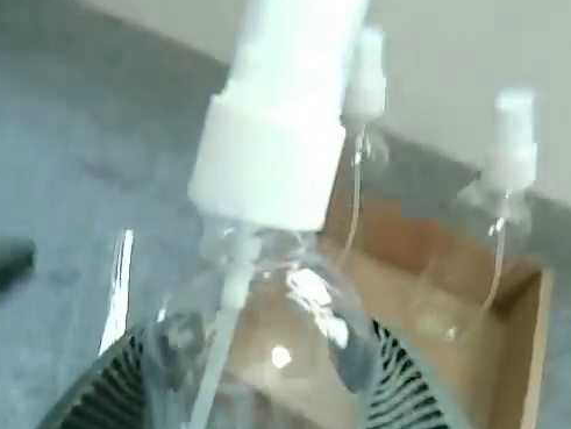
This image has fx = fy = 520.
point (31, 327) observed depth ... 28cm
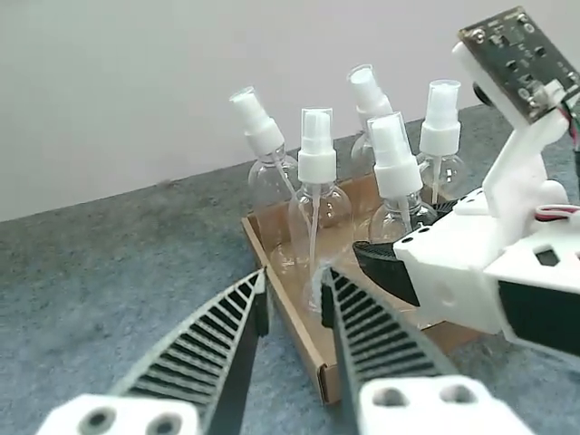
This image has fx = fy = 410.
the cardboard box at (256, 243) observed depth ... 31cm
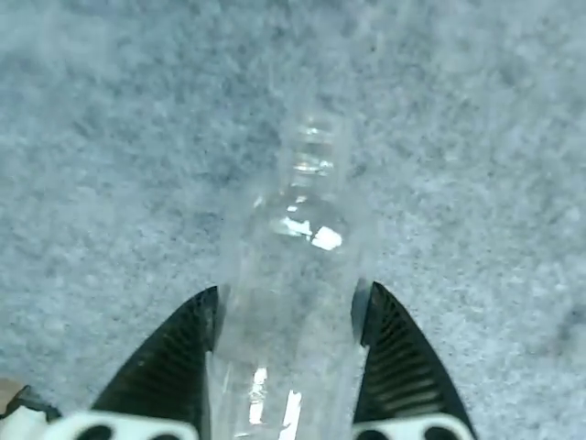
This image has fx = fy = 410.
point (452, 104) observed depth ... 11cm
